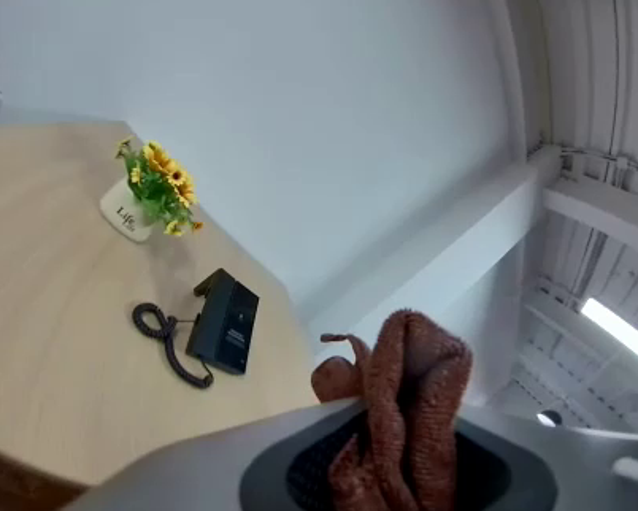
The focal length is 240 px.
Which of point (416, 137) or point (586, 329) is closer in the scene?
point (416, 137)

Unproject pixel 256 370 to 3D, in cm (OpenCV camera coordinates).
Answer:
(-14.9, 25.2, 51.0)

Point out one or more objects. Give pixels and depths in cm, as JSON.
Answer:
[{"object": "phone", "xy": [226, 322], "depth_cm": 44.7}]

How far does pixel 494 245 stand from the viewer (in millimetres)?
1322

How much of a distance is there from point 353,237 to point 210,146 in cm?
76.8

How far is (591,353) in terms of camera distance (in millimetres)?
1491

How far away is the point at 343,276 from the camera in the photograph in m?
1.341

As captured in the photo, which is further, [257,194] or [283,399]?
[257,194]

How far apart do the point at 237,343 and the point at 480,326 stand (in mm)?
2695

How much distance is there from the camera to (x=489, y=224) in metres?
1.222

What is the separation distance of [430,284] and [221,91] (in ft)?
4.419

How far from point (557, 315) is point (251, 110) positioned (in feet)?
11.667

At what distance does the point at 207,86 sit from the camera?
31.02 inches

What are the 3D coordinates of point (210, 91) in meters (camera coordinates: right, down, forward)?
(-0.417, -0.593, 0.800)

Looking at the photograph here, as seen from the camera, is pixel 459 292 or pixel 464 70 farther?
pixel 459 292

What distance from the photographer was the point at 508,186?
1.217 meters

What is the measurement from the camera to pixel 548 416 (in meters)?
2.012

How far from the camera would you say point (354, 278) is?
53.95 inches
